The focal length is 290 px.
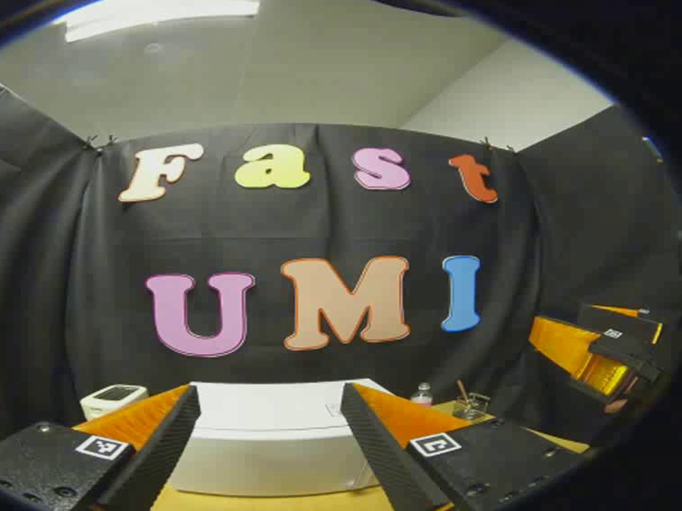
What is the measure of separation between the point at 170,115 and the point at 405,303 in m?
1.888

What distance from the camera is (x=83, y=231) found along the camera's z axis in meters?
0.560

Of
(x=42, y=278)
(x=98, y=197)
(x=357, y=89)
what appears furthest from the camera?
(x=357, y=89)

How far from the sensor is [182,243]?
2.078ft

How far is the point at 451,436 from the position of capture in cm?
7.0

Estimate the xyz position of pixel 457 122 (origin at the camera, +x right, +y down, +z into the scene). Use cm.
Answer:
(80.8, -96.1, 158.4)

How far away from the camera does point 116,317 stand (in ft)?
1.803

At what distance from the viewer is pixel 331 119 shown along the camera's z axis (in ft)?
6.238

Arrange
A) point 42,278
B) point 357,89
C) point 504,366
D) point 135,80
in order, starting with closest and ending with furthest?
1. point 42,278
2. point 504,366
3. point 135,80
4. point 357,89

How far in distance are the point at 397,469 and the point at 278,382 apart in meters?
0.649

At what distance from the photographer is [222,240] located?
2.171 feet

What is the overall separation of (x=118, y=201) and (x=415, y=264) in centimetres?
84.4

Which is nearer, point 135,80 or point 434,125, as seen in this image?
point 135,80

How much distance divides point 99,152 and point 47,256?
427mm

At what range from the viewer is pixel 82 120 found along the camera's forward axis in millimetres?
1151

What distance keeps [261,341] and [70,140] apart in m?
0.929

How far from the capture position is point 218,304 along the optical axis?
628mm

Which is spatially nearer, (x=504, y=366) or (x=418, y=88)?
(x=504, y=366)

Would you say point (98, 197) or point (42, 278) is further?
point (98, 197)

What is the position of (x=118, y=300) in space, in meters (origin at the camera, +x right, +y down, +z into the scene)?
(-0.551, 0.121, 0.559)

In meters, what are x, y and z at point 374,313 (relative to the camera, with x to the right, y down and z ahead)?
(0.089, 0.164, 0.718)

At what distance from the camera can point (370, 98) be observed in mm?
1733

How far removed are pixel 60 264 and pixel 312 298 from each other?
2.332 ft
